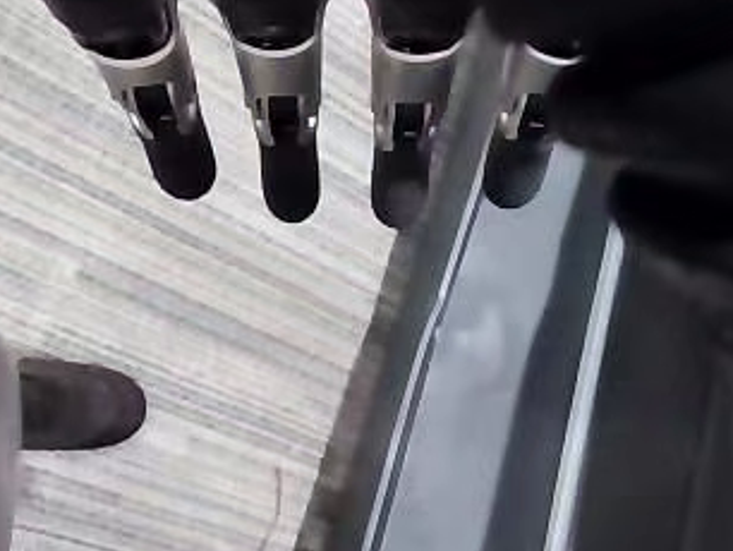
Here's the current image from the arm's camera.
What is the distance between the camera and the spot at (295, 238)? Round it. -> 70 centimeters
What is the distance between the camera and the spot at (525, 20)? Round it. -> 7 centimeters
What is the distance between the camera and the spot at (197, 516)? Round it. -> 59 centimeters
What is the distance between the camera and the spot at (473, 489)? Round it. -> 57 centimeters
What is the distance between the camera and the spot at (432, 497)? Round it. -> 55 centimeters
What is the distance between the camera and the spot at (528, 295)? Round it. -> 65 centimeters
